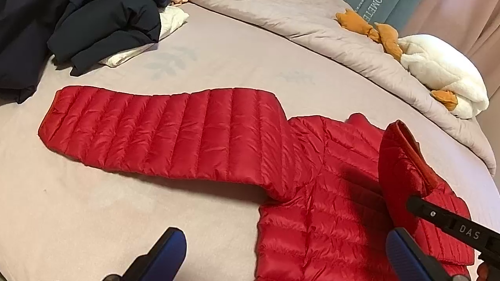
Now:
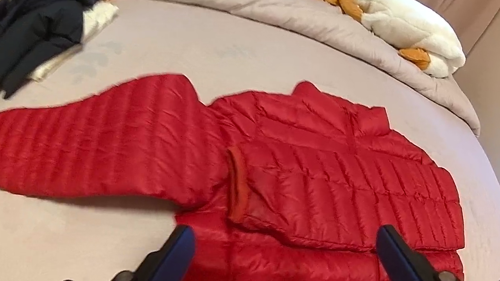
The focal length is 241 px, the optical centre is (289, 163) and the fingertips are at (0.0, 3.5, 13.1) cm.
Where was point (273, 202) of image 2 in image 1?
[338, 206]
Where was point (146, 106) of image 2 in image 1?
[250, 114]
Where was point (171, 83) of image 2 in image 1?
[266, 98]
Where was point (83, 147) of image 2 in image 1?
[185, 136]
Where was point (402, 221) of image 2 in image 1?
[429, 238]
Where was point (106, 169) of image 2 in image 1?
[215, 159]
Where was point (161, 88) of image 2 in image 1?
[260, 101]
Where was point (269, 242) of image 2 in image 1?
[335, 235]
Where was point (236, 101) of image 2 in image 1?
[308, 123]
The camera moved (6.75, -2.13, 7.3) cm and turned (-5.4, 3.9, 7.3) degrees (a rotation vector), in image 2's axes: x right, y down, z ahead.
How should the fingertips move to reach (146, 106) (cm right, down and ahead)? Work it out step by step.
Match in image 1: (250, 114)
Lens distortion: too large to triangulate
Depth by eye ≈ 20.9 cm
Right of the camera ≈ -14.5 cm
Down from the camera ≈ -5.7 cm
Offset = (right, down, depth) - fingertips = (-14.5, -5.7, 20.9) - (0.0, 3.5, 13.1) = (-14.5, -9.2, 7.8) cm
Between the fingers? no
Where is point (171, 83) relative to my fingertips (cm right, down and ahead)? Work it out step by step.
Match in image 1: (266, 98)
Lens distortion: too large to triangulate
Depth by eye ≈ 23.9 cm
Right of the camera ≈ -13.4 cm
Down from the camera ≈ -9.1 cm
Offset = (right, down, depth) - fingertips = (-13.4, -9.1, 23.9) - (0.0, 3.5, 13.1) = (-13.4, -12.6, 10.8) cm
Between the fingers? no
